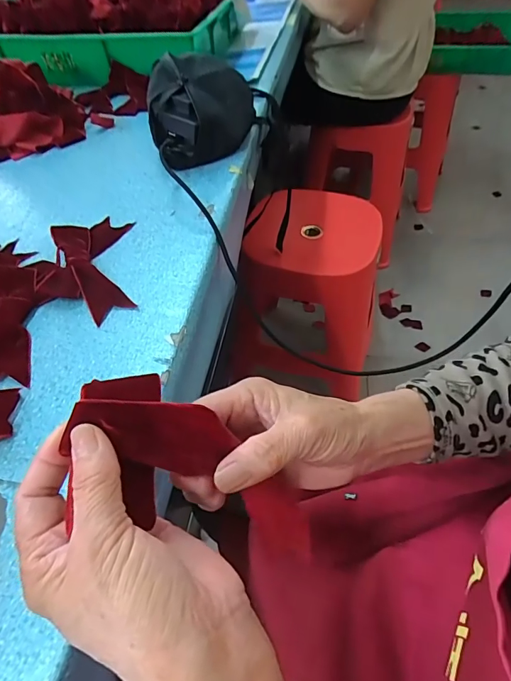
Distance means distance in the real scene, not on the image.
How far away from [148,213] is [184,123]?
0.13m

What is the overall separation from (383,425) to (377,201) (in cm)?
141.9

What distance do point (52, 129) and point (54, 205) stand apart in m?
0.17

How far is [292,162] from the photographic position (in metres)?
1.72

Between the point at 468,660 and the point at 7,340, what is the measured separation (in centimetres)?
41.0

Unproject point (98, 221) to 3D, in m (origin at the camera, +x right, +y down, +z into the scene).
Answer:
(-0.187, -0.142, 0.497)

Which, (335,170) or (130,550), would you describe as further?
(335,170)

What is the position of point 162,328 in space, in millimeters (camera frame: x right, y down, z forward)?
(-85, -11, 384)

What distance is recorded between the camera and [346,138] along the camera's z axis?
4.037 feet

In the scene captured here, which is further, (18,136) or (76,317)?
(18,136)

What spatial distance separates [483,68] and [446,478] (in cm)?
149.6

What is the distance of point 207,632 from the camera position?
6.08 inches

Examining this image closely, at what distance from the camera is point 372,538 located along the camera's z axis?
1.228 feet

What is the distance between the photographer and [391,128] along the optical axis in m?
1.21

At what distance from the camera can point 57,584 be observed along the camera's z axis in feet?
0.54

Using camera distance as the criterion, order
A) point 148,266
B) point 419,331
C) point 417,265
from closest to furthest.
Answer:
point 148,266 < point 419,331 < point 417,265

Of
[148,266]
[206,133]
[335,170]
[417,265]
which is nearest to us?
[148,266]

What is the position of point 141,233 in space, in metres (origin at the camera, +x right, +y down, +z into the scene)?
(-0.130, -0.122, 0.475)

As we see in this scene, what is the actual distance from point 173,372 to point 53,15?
824 mm

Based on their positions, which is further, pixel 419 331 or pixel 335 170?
pixel 335 170

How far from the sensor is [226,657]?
6.09 inches

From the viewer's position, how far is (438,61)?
1266 mm

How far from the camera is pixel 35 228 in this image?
1.622ft
